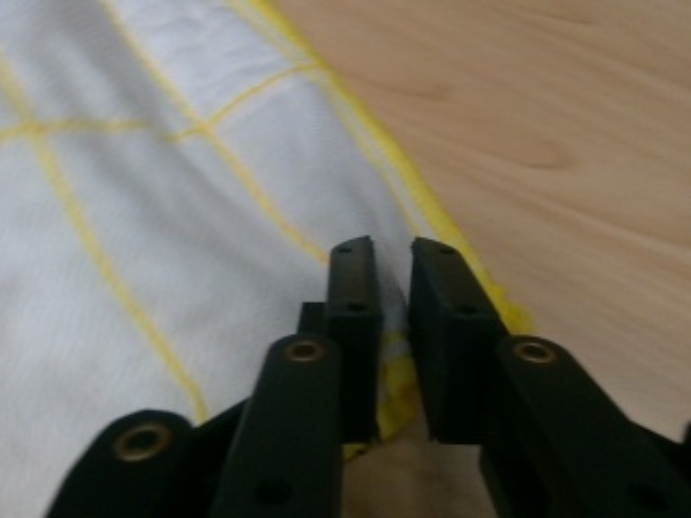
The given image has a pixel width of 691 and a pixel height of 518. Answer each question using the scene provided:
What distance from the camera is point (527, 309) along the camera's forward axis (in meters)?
0.116

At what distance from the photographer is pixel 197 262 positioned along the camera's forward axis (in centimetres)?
9.9

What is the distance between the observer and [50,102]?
133mm

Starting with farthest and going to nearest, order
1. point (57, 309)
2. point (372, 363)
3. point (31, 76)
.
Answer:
point (31, 76) → point (57, 309) → point (372, 363)

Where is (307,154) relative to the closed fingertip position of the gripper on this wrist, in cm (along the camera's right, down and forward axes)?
(-1.8, -3.3, 0.6)

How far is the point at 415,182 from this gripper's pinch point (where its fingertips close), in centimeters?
2.6

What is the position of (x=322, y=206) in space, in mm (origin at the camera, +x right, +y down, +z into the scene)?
(-5, -12, 108)

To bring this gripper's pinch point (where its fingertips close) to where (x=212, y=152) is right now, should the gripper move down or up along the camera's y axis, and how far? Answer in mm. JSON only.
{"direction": "up", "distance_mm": 34}

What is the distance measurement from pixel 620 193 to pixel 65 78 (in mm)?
168

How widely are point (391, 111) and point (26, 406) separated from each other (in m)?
0.118

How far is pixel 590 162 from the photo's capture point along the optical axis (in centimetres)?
13.8

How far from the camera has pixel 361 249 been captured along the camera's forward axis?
3.77 inches

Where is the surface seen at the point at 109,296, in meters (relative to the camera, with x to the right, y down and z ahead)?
(-0.049, 0.008, 0.097)

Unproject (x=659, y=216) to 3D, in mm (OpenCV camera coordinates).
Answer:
(88, -12, 130)

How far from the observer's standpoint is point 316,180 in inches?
4.44

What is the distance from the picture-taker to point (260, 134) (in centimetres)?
12.4

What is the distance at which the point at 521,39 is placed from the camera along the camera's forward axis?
16.0cm

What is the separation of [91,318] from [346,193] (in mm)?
61

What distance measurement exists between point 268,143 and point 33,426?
0.263 feet

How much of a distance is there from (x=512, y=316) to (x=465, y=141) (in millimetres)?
57

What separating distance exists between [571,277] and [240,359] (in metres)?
0.085

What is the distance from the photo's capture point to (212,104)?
13.3 centimetres

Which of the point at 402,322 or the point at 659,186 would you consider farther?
the point at 659,186

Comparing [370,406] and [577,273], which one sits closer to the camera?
[370,406]

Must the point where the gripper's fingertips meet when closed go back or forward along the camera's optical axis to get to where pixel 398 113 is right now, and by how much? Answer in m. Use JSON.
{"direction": "forward", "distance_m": 0.030}

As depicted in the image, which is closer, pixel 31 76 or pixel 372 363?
pixel 372 363

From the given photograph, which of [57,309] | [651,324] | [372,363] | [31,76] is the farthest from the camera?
[31,76]
